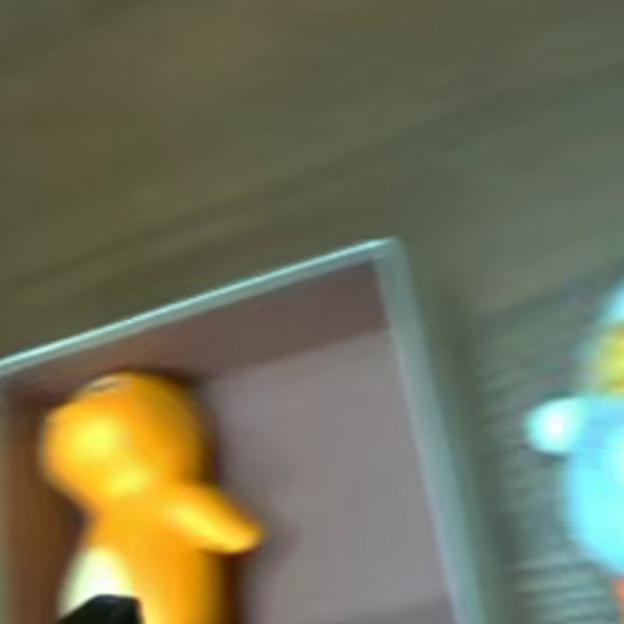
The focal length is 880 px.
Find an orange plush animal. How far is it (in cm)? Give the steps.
Location: (125, 437)
Opposite edges: (84, 532), (259, 532)
Apparent size = 259 − 84 = 175 px
Physical size ≈ 7.4 cm
Distance from the camera = focal length × physical size / apparent size = 880 × 7.4 / 175 = 37.2 cm
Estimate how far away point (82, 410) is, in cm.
37.9
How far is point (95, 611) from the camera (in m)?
0.086
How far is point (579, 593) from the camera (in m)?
0.355
